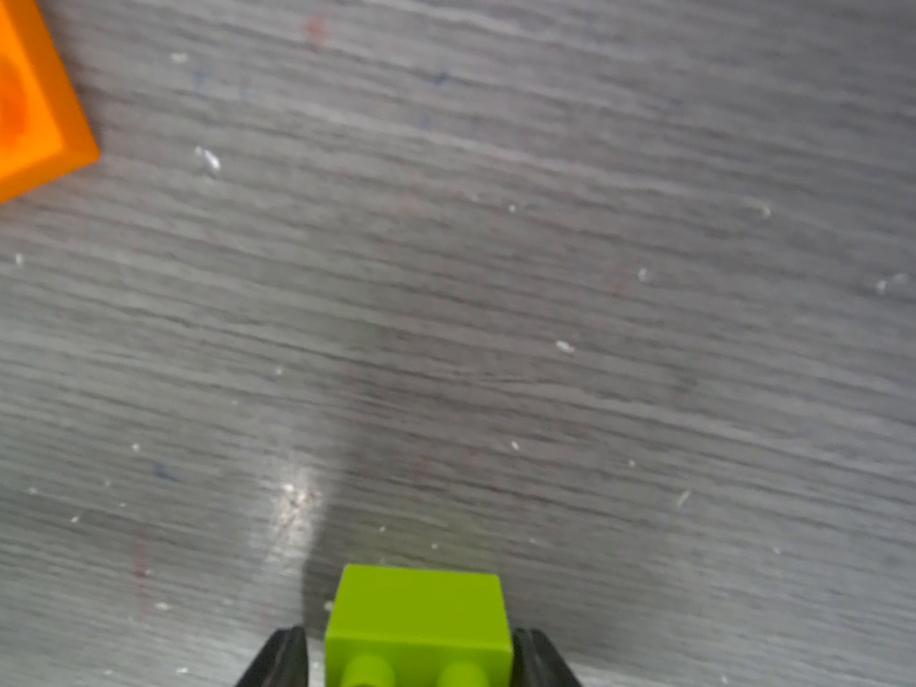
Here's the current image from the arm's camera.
Guess how far the green brick at (420, 651) is from the lens. (in m) Answer: Roughly 0.083 m.
Need to align with the green brick at (420, 651): what's my horizontal and vertical correction? (in m) Answer: 0.001 m to the left, 0.011 m up.
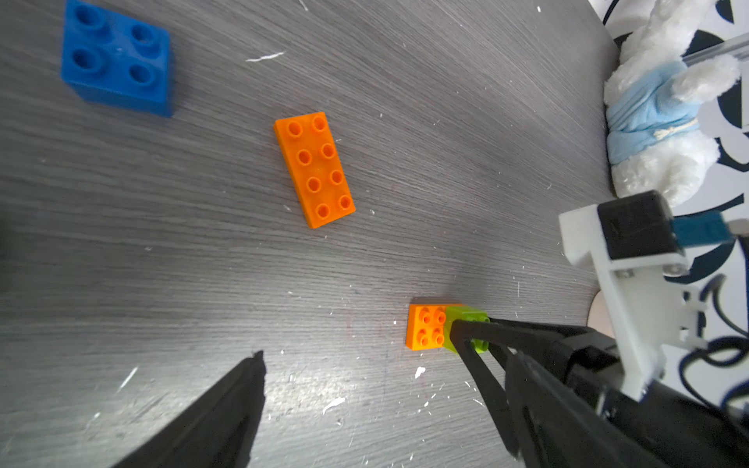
Guess how far the orange brick at (302, 133) is from the lens. (in m) Answer: Roughly 0.159 m.
Need to align with the blue square brick at (115, 70): what's my horizontal and vertical correction? (in m) Answer: 0.111 m to the left, 0.093 m up.
